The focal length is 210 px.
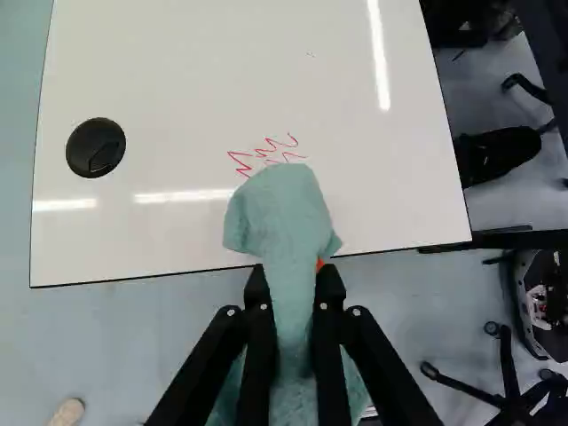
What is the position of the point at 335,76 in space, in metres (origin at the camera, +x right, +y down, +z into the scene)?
(0.063, -0.208, 0.304)

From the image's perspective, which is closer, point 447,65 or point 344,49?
point 344,49

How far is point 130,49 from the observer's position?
0.295 m

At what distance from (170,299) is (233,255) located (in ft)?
3.186

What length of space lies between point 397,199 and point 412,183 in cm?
3.2

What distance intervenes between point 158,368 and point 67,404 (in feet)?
1.412

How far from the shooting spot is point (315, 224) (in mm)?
178

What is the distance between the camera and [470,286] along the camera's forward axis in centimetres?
104.3

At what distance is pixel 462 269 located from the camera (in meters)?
1.050

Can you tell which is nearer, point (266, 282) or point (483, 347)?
point (266, 282)

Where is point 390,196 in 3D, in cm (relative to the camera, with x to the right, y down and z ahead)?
(13.2, -3.3, 28.3)

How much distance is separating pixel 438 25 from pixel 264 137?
149.8 cm

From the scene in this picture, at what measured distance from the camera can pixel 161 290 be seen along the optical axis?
101.7 centimetres

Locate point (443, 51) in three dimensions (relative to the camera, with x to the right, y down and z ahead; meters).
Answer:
(0.854, -0.964, 1.170)

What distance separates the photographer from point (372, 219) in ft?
0.910

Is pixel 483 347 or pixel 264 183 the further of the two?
pixel 483 347

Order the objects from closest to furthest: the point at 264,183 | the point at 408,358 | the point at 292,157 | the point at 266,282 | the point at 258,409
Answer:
the point at 258,409
the point at 266,282
the point at 264,183
the point at 292,157
the point at 408,358

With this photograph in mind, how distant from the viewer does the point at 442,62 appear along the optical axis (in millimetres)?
1163

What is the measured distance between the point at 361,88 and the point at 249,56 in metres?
0.166

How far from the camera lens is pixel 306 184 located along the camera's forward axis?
0.194 m

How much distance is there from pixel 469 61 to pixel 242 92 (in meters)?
1.563

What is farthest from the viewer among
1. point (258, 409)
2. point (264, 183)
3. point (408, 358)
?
point (408, 358)

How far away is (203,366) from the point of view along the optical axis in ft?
0.310
